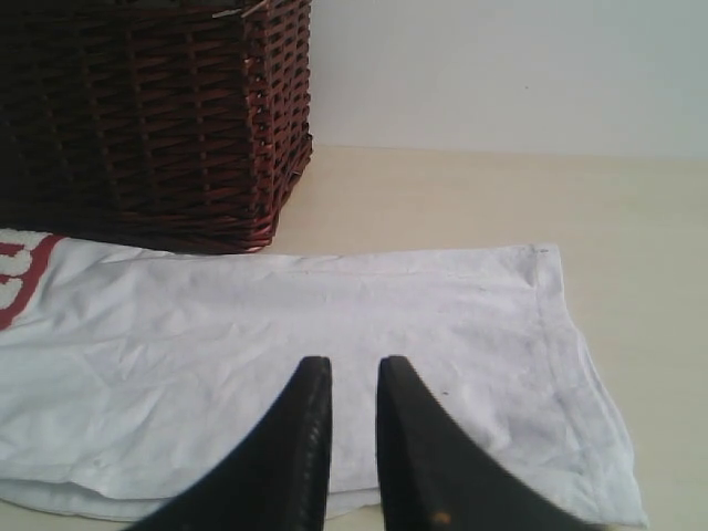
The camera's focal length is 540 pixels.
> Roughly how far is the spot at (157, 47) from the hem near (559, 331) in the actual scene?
Around 34.5 cm.
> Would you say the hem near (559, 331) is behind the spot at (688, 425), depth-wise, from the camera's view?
Yes
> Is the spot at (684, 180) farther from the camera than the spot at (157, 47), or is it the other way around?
Looks like the spot at (684, 180).
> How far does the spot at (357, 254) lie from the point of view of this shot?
It's 45.6 cm away.
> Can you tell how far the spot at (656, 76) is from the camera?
It's 57.8 cm away.
